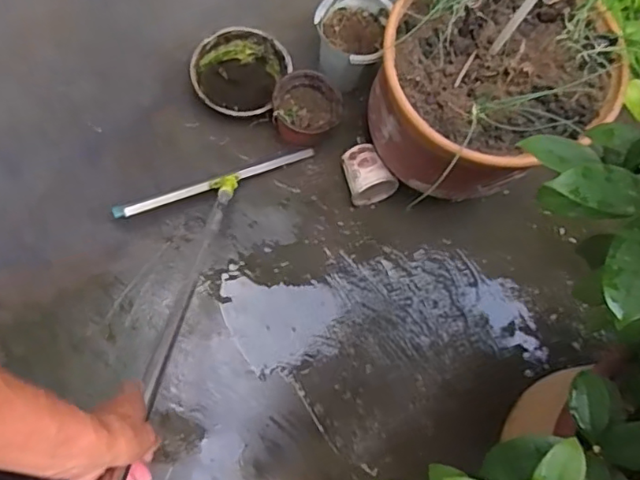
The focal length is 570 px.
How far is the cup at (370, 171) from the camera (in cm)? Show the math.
Edges: (360, 143), (377, 203)
True span ≈ 14.9 cm
Apparent span = √((377 − 360)² + (203 − 143)²) = 62 px
Distance from the camera = focal length × true span ÷ apparent span = 570 × 14.9 ÷ 62 = 137.0 cm
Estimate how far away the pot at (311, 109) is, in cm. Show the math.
Edges: (305, 69), (305, 148)
True span ≈ 19.2 cm
Apparent span = 148 − 69 = 79 px
Distance from the camera = focal length × true span ÷ apparent span = 570 × 19.2 ÷ 79 = 138.5 cm
